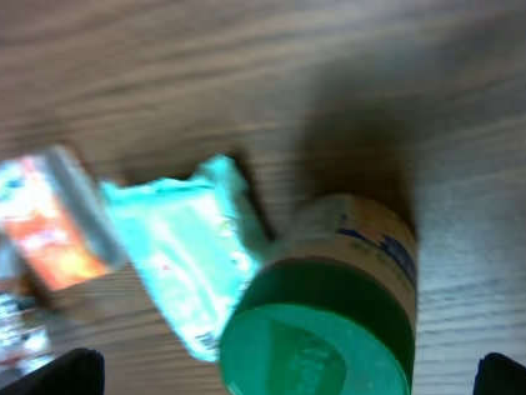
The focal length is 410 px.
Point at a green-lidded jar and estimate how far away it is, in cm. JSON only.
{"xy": [317, 338], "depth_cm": 12.2}
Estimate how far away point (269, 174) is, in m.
0.195
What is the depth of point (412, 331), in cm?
13.4
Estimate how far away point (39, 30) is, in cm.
19.4
